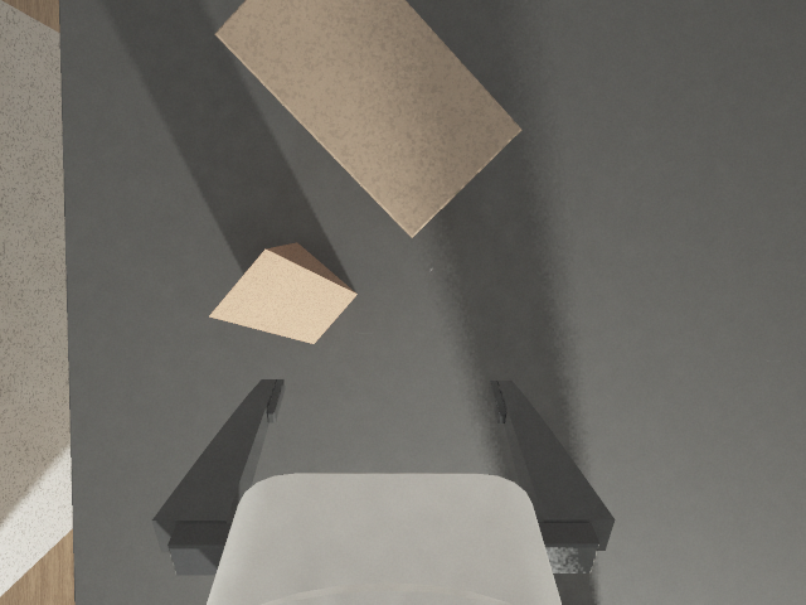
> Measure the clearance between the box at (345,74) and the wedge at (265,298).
about 2.3 in
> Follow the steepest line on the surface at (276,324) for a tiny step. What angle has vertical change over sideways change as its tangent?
about 58°
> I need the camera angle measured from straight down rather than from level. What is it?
about 9°
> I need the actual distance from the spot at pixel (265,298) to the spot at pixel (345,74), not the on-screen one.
about 6.1 in
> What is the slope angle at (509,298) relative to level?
about 0°
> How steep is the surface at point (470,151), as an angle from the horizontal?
about 0°
